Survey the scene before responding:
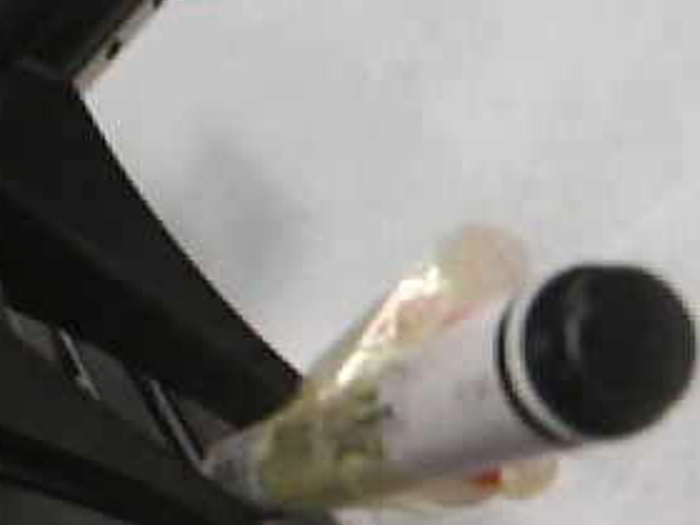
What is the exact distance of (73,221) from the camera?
0.19m

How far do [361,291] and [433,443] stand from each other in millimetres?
165

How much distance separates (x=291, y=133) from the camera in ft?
1.06

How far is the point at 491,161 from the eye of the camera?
283 millimetres

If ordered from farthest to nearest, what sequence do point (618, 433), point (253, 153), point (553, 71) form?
point (253, 153) → point (553, 71) → point (618, 433)

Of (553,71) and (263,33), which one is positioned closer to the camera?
(553,71)

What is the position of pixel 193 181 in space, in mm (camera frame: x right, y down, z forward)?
(-43, -22, 338)

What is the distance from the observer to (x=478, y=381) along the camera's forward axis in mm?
115

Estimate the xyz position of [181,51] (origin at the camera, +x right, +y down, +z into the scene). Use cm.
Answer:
(-4.9, -6.1, 35.8)

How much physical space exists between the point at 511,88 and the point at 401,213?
3.8 cm

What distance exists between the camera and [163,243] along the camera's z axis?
193mm

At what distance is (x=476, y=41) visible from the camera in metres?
0.30

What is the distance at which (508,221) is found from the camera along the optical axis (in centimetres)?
27.5

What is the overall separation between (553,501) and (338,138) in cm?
11.1

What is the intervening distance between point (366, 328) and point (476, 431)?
6.1 cm

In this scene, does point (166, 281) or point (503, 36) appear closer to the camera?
point (166, 281)

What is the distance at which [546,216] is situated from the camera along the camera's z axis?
0.886 feet

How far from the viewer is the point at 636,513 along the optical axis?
0.776 ft

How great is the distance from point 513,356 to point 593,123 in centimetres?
17.0

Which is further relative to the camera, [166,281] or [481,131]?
[481,131]

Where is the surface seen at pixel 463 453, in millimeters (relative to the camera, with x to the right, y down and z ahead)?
(11, 19, 123)

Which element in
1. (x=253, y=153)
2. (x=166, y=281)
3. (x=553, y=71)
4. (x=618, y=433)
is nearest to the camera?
(x=618, y=433)

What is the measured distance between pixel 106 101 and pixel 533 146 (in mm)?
151
